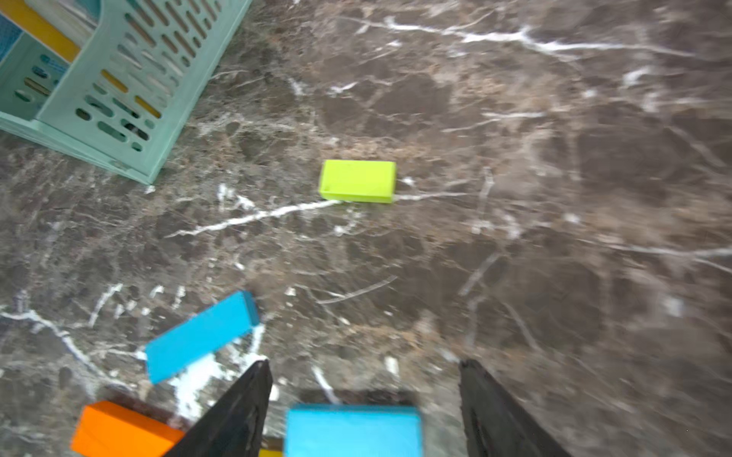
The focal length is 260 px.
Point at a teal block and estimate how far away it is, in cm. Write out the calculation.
Position in the image: (353, 429)
Endpoints: (285, 430), (422, 430)
Size in pixels = 422 - 285 = 137 px
Real size ≈ 9.1 cm
Depth = focal length * real size / size in pixels = 260 * 9.1 / 137 = 17.3 cm
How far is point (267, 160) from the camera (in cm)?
25.2
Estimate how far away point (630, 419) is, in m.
0.157
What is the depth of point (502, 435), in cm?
6.8
